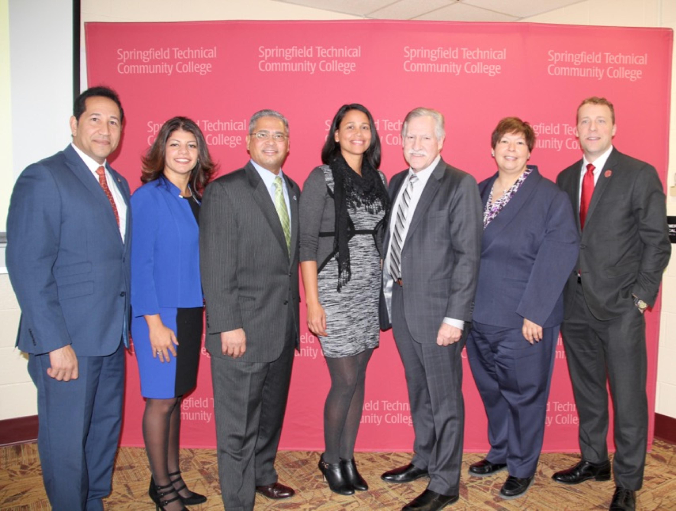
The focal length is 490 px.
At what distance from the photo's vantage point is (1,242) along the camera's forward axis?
3125 millimetres

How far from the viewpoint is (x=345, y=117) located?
2.50m

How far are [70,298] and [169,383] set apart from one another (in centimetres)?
57

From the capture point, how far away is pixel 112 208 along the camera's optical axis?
2160mm

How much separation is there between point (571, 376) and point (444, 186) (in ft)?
4.53

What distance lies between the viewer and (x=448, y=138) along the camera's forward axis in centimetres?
312

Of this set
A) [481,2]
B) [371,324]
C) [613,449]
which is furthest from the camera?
[481,2]

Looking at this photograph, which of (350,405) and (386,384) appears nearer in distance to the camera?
(350,405)

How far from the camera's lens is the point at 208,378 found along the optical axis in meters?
3.20

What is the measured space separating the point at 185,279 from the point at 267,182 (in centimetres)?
59

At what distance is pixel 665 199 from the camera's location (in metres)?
2.54

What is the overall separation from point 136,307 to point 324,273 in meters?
0.89

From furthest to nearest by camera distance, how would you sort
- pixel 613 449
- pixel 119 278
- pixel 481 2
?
pixel 481 2 > pixel 613 449 > pixel 119 278

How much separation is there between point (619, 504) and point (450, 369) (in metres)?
1.12

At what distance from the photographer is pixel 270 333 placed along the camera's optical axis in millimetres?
2238

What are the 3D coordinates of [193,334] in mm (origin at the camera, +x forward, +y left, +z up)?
(2322, 689, -375)

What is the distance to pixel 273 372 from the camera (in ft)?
7.88

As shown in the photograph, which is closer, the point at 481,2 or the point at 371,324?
the point at 371,324

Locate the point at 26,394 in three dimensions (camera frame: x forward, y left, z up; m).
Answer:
(3.34, 2.13, -0.95)

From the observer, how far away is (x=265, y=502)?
2.60m

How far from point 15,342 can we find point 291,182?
7.42ft

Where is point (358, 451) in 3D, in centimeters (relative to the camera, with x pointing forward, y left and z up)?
(322, -13, -129)
